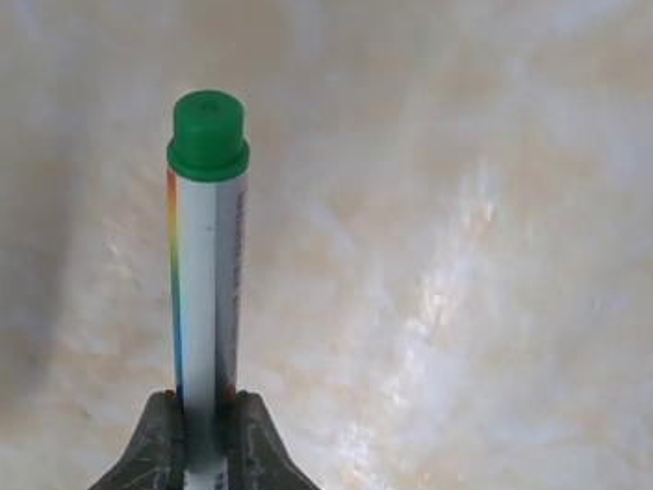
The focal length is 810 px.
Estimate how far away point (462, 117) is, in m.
0.260
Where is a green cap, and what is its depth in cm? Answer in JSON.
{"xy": [210, 151], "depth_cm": 9.9}
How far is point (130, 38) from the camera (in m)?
0.271
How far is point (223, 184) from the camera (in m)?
0.102
